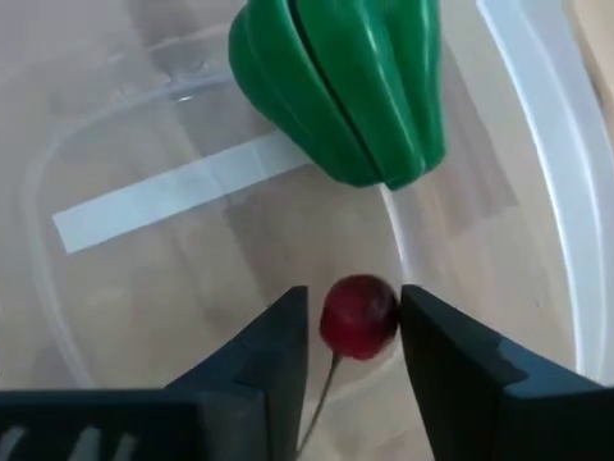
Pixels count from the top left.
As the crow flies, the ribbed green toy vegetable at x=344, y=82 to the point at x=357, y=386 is 8.7cm.
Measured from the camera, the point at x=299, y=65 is 8.1cm away.
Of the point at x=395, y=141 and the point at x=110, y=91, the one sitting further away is the point at x=110, y=91.
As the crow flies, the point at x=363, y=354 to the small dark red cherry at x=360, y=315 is 1.1cm.
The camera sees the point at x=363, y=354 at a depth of 10.2cm.
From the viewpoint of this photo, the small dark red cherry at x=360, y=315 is 9.9cm away.
